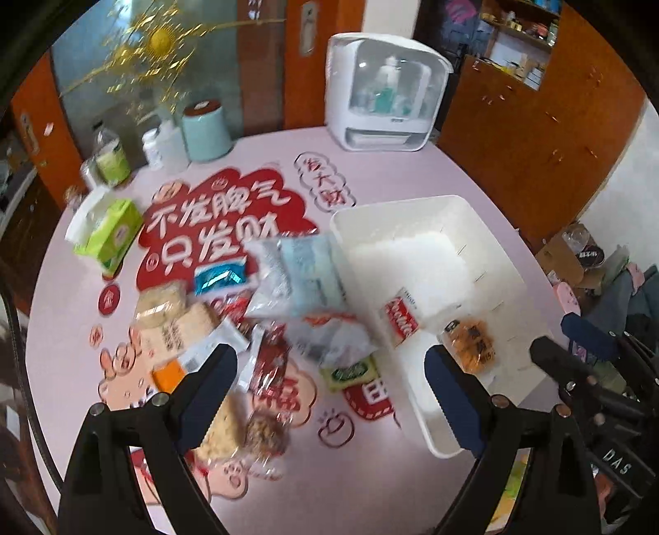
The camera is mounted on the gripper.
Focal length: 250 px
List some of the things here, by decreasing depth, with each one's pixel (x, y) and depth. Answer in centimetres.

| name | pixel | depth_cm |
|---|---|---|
| teal canister | [207, 138] | 45.6 |
| white storage box | [383, 91] | 45.0 |
| white plastic bottle | [153, 155] | 44.8 |
| white plastic bottle | [170, 143] | 42.3 |
| white storage box | [438, 249] | 41.6 |
| light blue plastic package | [221, 275] | 33.3 |
| blue snack packet | [315, 284] | 33.1 |
| light blue plastic package | [298, 275] | 32.8 |
| red snack packet | [400, 313] | 32.7 |
| red snack packet | [233, 307] | 30.0 |
| green snack packet | [364, 371] | 28.5 |
| red snack packet | [267, 377] | 28.0 |

